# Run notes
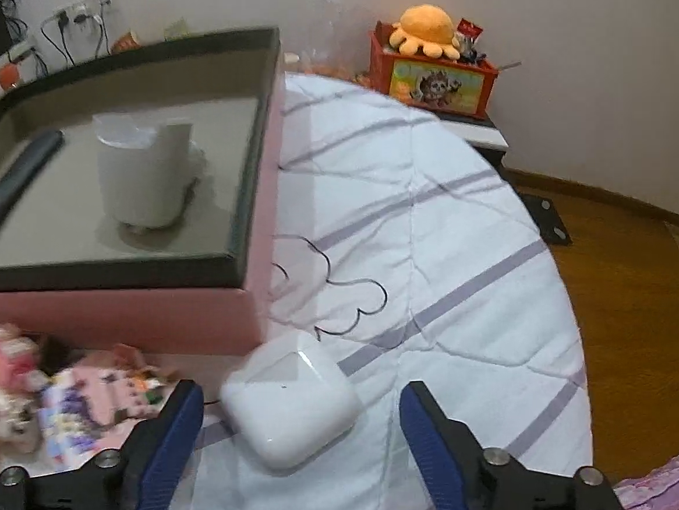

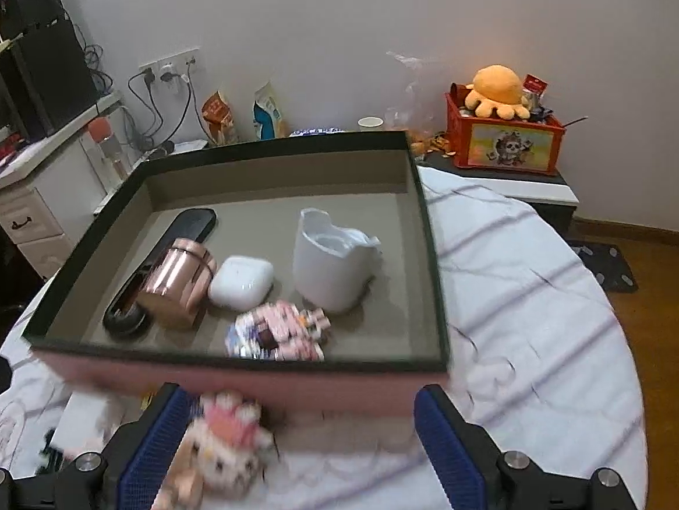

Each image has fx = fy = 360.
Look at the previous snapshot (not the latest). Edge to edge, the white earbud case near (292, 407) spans 4.1cm.
